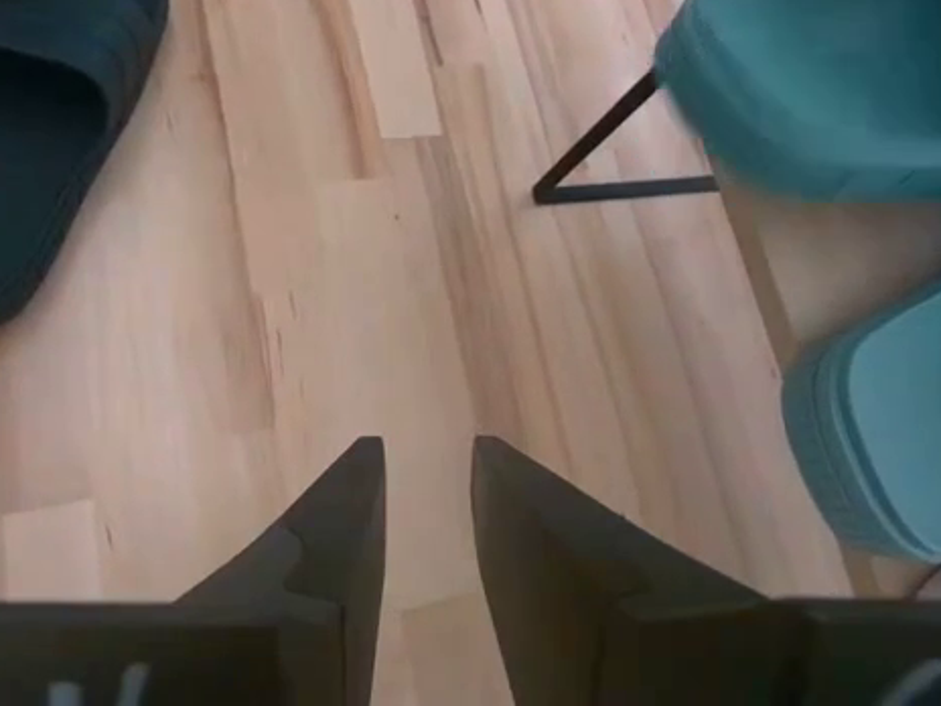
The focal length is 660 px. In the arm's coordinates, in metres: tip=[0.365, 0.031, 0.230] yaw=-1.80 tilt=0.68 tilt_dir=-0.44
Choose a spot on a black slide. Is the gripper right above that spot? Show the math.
Black slide: at (35, 43)
Spot straight below the gripper: (316, 519)
Error right in the image ≈ -0.146 m
Error up in the image ≈ 0.213 m
Image right, in the arm's axes = (cos(yaw), sin(yaw)) = (cos(-1.80), sin(-1.80)) = (-0.227, -0.974)
Image up, in the arm's axes = (-sin(yaw), cos(yaw)) = (0.974, -0.227)
Move = error right × image right + error up × image up = -0.146 × (-0.227, -0.974) + 0.213 × (0.974, -0.227) = (0.241, 0.094) m
Target = tip + move = (0.365, 0.031) + (0.241, 0.094) = (0.606, 0.125) m
Distance to move = √(0.241² + 0.094²) = 0.259 m
Lined up (within 0.02 m)? 0.259 ≥ 0.02, so no
